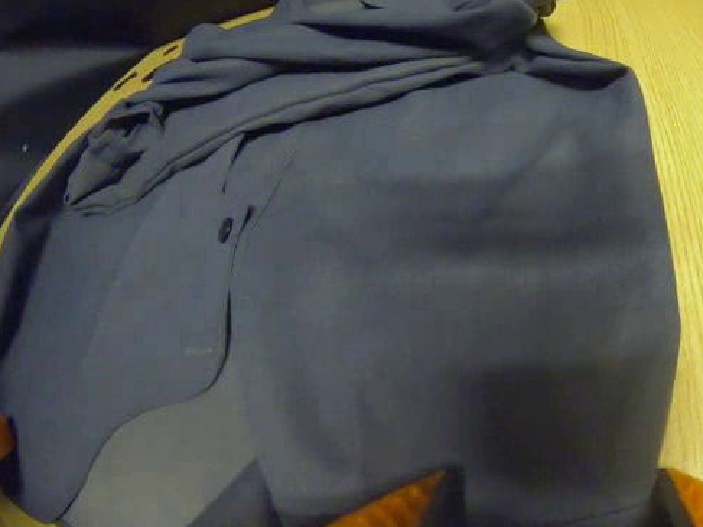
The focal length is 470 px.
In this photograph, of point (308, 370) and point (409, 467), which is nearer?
point (409, 467)

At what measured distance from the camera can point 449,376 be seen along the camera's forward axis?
15.4 centimetres

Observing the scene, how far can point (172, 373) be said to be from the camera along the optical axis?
20.7cm

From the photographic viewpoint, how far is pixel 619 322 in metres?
0.139

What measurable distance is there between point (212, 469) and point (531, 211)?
180 mm

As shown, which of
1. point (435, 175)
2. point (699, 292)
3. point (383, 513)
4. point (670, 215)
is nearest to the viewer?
point (383, 513)

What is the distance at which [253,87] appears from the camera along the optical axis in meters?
0.353

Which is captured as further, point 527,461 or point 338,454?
point 338,454

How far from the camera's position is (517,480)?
0.123 m

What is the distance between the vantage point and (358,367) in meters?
0.170

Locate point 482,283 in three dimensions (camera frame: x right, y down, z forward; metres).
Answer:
(0.050, 0.009, 0.171)

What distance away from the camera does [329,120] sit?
287 mm

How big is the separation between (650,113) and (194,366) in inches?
10.90

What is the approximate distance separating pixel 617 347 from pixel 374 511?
0.329ft

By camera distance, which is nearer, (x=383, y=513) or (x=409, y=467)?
(x=383, y=513)

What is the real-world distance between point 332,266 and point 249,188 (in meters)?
0.096

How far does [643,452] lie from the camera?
0.363ft

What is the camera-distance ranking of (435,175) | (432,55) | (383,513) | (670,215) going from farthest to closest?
(432,55) → (435,175) → (670,215) → (383,513)

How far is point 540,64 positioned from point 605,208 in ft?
0.433

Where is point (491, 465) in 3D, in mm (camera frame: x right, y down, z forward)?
(39, 73, 130)

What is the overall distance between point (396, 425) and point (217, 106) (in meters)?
0.319

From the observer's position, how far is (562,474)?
118mm

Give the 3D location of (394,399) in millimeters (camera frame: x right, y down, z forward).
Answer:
(13, 53, 157)
